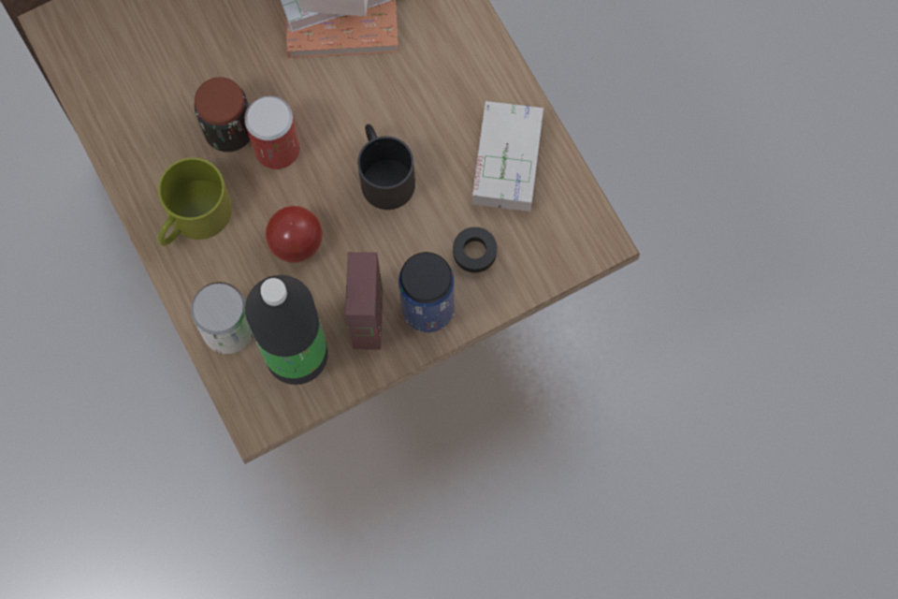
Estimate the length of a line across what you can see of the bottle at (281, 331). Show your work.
True span ≈ 8.5 cm
Edges: (255, 340), (319, 319)
Apparent span = √((319 − 255)² + (340 − 319)²) = 67 px
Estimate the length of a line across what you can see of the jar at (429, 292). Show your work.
True span ≈ 7.2 cm
Edges: (399, 292), (454, 292)
Apparent span = 454 − 399 = 55 px
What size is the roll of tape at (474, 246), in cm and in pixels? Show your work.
True span ≈ 6.6 cm
Edges: (474, 226), (474, 272)
Apparent span = 272 − 226 = 46 px
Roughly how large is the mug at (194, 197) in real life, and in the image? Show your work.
True span ≈ 11.4 cm
Edges: (194, 157), (194, 239)
Apparent span = 239 − 157 = 82 px
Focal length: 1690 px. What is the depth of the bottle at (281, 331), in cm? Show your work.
Distance from the camera = focal length × true span ÷ apparent span = 1690 × 8.5 ÷ 67 = 214.4 cm
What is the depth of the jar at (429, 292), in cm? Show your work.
Distance from the camera = focal length × true span ÷ apparent span = 1690 × 7.2 ÷ 55 = 221.2 cm
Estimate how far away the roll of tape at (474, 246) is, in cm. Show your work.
Distance from the camera = focal length × true span ÷ apparent span = 1690 × 6.6 ÷ 46 = 242.5 cm
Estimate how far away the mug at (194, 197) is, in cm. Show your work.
Distance from the camera = focal length × true span ÷ apparent span = 1690 × 11.4 ÷ 82 = 235.0 cm
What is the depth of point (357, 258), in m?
2.219
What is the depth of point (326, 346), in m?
2.348
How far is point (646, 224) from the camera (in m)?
3.068
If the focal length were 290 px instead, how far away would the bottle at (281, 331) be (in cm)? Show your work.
Distance from the camera = focal length × true span ÷ apparent span = 290 × 8.5 ÷ 67 = 36.8 cm
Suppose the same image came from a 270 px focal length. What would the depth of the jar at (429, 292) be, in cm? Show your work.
Distance from the camera = focal length × true span ÷ apparent span = 270 × 7.2 ÷ 55 = 35.3 cm
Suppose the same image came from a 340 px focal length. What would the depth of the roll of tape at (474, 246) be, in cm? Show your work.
Distance from the camera = focal length × true span ÷ apparent span = 340 × 6.6 ÷ 46 = 48.8 cm
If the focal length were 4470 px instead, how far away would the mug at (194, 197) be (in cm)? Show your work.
Distance from the camera = focal length × true span ÷ apparent span = 4470 × 11.4 ÷ 82 = 621.4 cm
